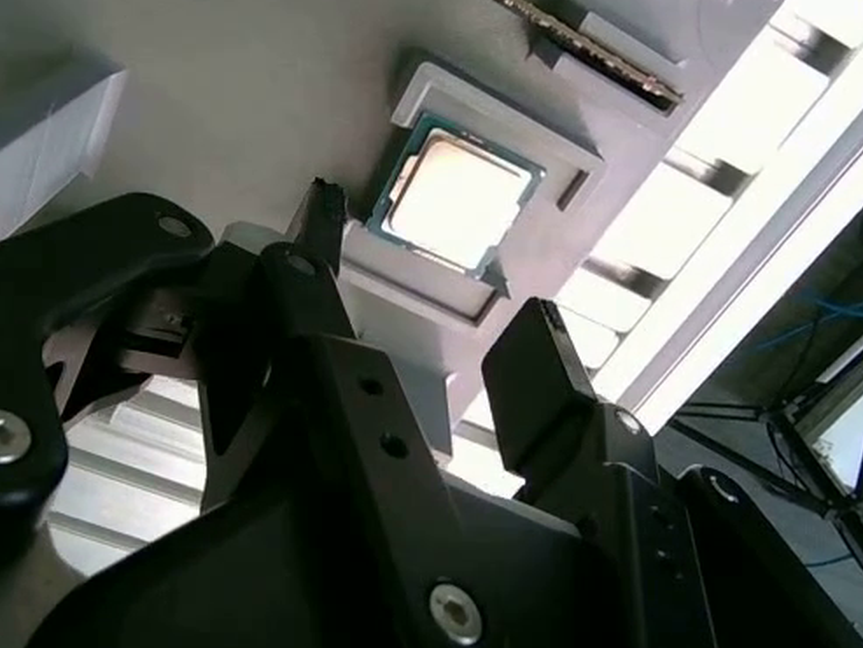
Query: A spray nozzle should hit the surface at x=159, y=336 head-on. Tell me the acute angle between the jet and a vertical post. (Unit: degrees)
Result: 25
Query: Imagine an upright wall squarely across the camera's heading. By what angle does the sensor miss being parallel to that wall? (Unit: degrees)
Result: 55
